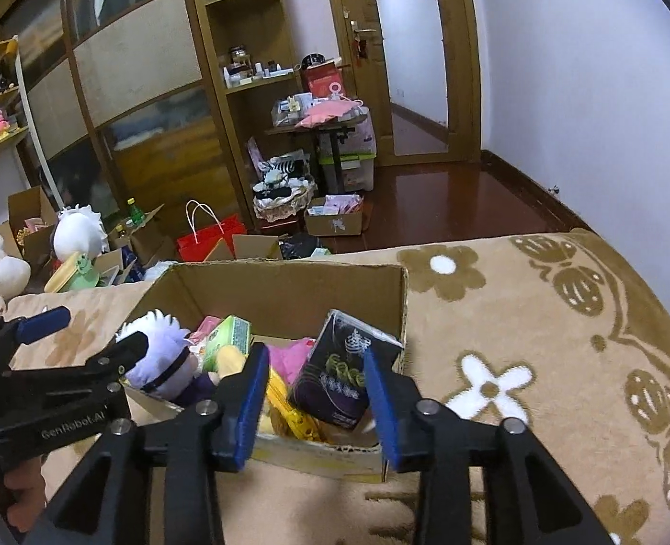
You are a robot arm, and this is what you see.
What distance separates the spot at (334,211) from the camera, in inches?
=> 47.7 in.
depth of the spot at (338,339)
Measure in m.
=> 0.167 m.
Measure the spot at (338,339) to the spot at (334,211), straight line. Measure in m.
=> 1.085 m.
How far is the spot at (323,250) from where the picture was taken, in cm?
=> 106.5 cm.
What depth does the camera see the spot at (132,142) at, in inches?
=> 44.0 in.
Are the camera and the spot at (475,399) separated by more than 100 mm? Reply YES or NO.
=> YES.
